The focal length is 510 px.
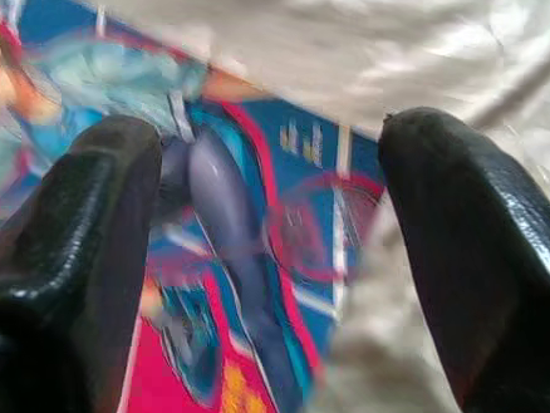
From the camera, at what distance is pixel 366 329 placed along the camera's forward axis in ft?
0.665

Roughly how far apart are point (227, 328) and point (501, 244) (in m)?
0.136

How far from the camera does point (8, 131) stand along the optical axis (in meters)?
0.188

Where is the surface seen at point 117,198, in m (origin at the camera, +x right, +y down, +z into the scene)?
(-0.021, -0.001, 0.066)

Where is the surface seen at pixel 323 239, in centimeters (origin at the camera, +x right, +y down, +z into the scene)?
(1.9, 1.3, 20.7)

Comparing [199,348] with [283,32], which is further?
[283,32]

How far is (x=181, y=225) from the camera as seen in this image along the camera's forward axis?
0.191m

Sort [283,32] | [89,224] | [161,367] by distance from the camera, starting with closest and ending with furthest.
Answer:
[89,224]
[161,367]
[283,32]

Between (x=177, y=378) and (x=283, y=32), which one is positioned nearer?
(x=177, y=378)

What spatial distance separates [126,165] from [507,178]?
0.053 meters

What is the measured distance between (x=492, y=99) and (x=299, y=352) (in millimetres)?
165

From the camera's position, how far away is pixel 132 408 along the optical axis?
0.547ft

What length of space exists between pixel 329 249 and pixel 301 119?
0.060m

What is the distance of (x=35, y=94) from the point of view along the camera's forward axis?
0.196 meters

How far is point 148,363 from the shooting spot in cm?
17.3

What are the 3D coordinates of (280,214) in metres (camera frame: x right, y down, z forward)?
(0.002, 0.003, 0.205)

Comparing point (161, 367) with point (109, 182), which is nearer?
point (109, 182)

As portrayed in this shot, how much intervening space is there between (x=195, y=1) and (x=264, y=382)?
172mm

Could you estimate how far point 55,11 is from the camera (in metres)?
0.211

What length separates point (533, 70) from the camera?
0.898 ft

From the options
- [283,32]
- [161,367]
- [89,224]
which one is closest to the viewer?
[89,224]

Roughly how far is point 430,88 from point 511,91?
0.156ft

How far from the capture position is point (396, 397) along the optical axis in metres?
0.199
